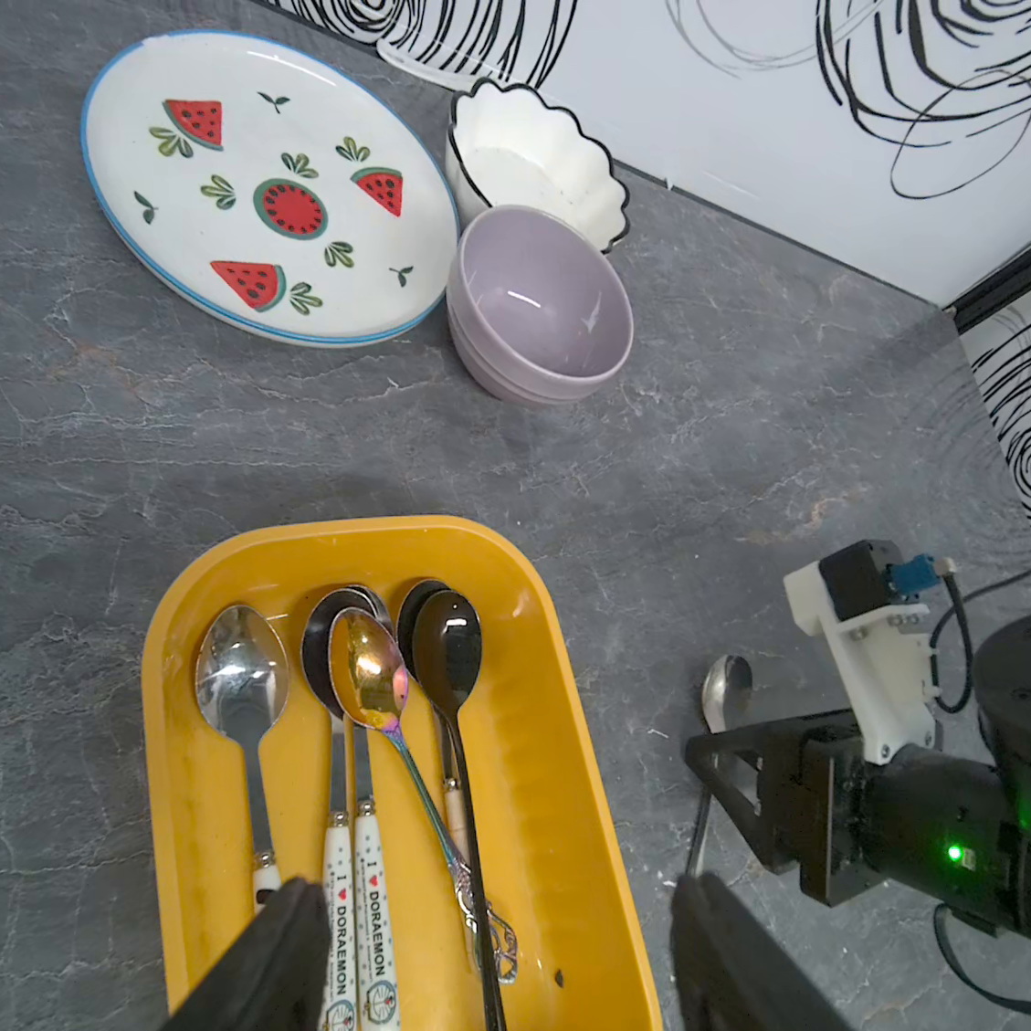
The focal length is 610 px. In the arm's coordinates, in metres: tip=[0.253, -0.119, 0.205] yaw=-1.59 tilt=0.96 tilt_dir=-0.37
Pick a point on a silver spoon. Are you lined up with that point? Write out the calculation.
Silver spoon: at (239, 671)
Where the gripper would land if lowered vertically: (295, 862)
Offset right in the picture ~ -0.033 m
Offset up in the picture ~ 0.069 m
Picture right, in the arm's axes = (cos(yaw), sin(yaw)) = (cos(-1.59), sin(-1.59)) = (-0.019, -1.000)
Picture up, in the arm's axes = (-sin(yaw), cos(yaw)) = (1.000, -0.019)
Move = offset right * picture right + offset up * picture up = -0.033 * (-0.019, -1.000) + 0.069 * (1.000, -0.019) = (0.070, 0.032) m
Target = tip + move = (0.253, -0.119) + (0.070, 0.032) = (0.323, -0.087) m
Length of the move = sqrt(0.070**2 + 0.032**2) = 0.077 m
Lined up (within 0.02 m)? 0.077 >= 0.02, so no
